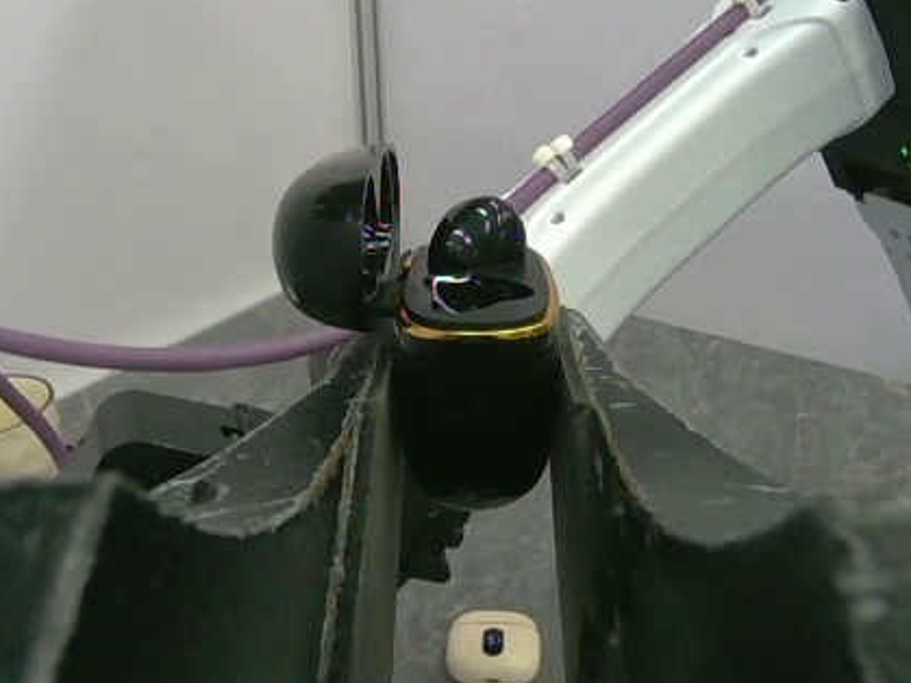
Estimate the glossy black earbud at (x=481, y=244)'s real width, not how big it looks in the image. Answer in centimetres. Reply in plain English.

The glossy black earbud at (x=481, y=244) is approximately 1.5 centimetres in width.

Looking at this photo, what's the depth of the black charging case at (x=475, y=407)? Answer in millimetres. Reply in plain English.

The black charging case at (x=475, y=407) is at a depth of 122 millimetres.

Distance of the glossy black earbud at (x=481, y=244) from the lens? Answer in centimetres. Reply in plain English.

Along the camera's viewing axis, the glossy black earbud at (x=481, y=244) is 13.4 centimetres out.

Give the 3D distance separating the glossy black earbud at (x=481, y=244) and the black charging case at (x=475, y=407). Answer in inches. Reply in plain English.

The vector from the glossy black earbud at (x=481, y=244) to the black charging case at (x=475, y=407) has a length of 1.0 inches.

